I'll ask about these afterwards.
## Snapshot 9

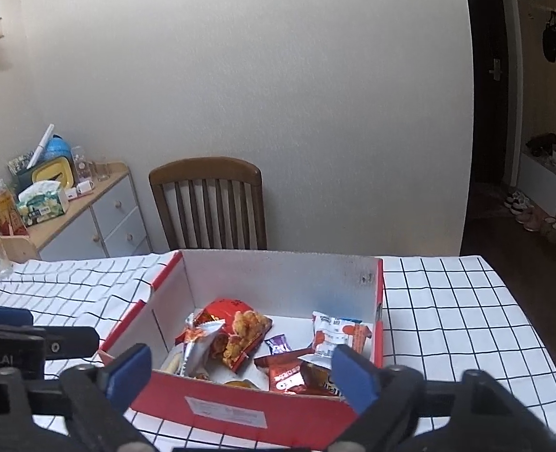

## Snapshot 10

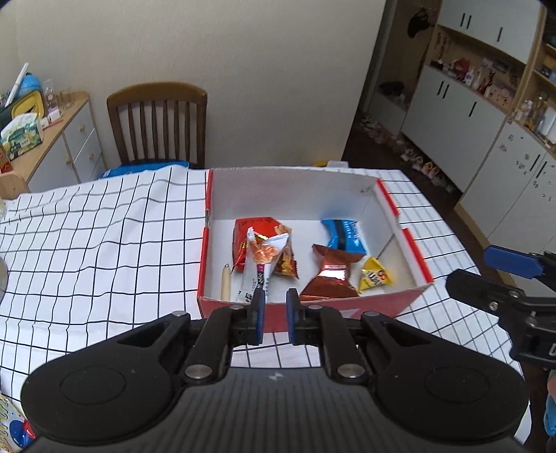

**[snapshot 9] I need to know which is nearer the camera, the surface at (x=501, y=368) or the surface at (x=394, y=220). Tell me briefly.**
The surface at (x=501, y=368), it seems.

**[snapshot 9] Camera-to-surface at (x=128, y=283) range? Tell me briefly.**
0.593 meters or so.

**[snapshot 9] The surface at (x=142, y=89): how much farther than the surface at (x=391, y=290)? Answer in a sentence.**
The surface at (x=142, y=89) is 0.599 meters farther back.

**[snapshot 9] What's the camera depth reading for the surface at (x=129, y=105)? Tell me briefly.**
Estimated at 1.160 meters.

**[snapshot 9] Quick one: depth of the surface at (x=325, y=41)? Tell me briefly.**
Close to 1.037 meters.

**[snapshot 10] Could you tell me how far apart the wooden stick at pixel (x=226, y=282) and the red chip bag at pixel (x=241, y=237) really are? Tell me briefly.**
About 0.068 meters.

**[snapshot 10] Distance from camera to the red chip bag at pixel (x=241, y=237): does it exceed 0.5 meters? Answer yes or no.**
no

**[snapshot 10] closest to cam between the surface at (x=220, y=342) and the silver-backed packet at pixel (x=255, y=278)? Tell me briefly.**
Should be the surface at (x=220, y=342).

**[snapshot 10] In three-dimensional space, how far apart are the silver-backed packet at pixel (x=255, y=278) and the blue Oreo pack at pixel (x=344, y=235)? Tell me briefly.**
About 0.175 meters apart.

